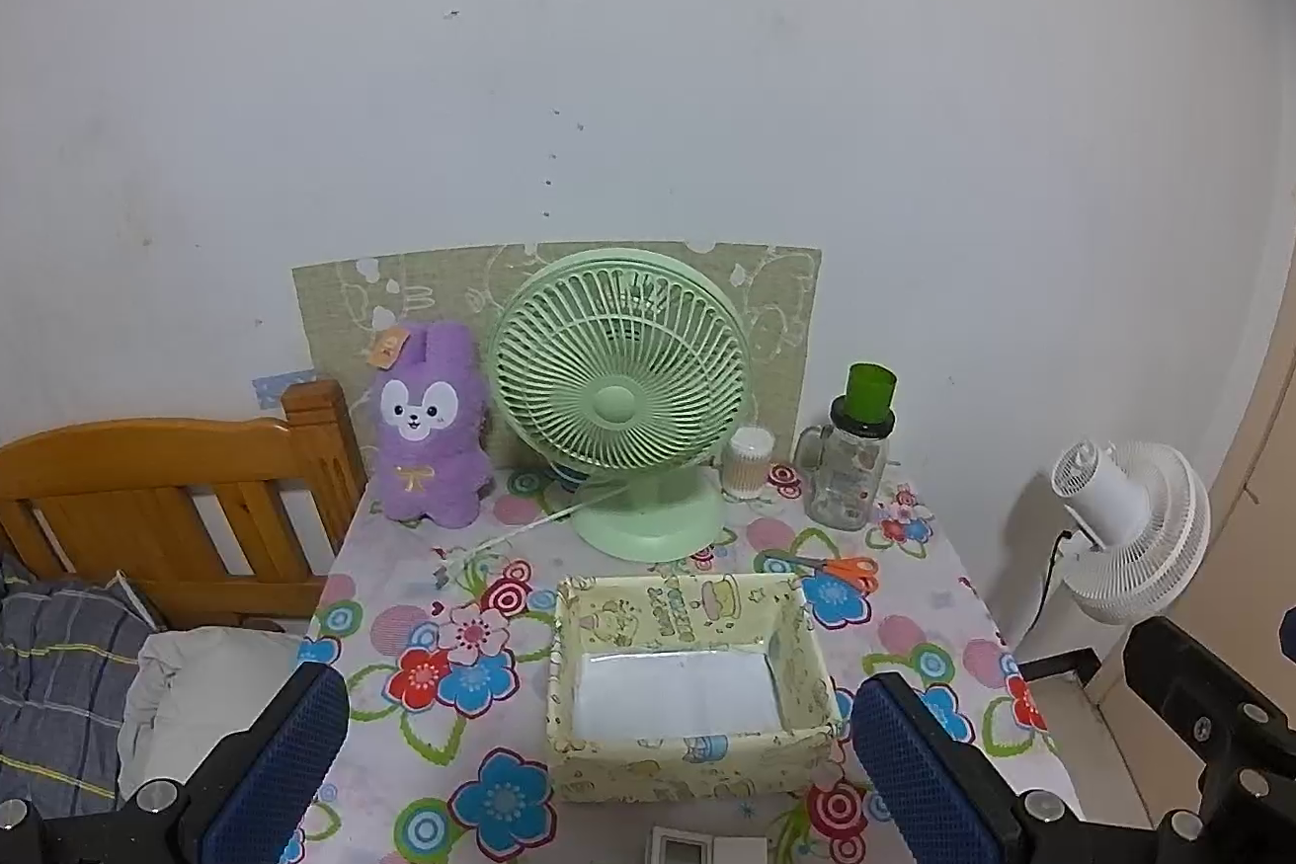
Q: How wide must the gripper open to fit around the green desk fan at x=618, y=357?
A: It measures about 21.1 cm.
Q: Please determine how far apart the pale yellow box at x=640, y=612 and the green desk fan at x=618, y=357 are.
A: Around 20.7 cm.
